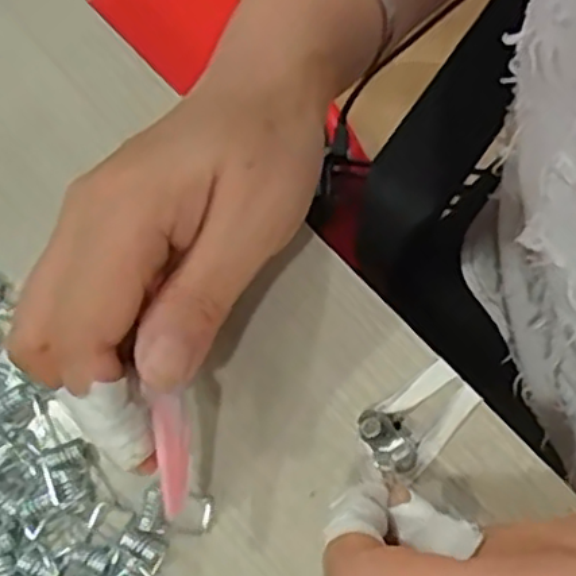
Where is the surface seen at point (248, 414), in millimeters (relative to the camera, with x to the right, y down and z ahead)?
(-13, 44, 270)

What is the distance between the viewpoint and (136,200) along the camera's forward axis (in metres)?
0.224

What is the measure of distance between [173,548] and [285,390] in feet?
0.211

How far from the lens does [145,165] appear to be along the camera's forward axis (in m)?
0.231

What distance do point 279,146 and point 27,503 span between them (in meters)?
0.142

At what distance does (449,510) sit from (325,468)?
4.4 centimetres

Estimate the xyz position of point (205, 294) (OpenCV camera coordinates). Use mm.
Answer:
(-22, 3, 233)

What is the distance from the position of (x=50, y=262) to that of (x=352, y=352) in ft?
0.323

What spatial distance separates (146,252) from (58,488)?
9.3 centimetres

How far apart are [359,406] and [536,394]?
15.6cm

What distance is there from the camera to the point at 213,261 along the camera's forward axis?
0.767ft

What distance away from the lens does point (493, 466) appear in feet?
0.814

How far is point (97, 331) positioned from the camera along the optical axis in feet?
0.734

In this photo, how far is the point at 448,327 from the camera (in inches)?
17.77

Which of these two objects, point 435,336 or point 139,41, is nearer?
point 435,336

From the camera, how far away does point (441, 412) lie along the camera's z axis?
0.846 feet

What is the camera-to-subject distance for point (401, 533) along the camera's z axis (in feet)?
0.672

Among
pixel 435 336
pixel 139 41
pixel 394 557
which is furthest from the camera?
pixel 139 41

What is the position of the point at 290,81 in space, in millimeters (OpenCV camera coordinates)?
(3, -63, 261)

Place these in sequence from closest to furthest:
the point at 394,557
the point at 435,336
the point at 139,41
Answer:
the point at 394,557 → the point at 435,336 → the point at 139,41

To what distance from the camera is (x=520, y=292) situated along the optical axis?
38.0cm

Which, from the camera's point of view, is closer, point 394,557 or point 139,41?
point 394,557

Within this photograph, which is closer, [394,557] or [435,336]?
[394,557]
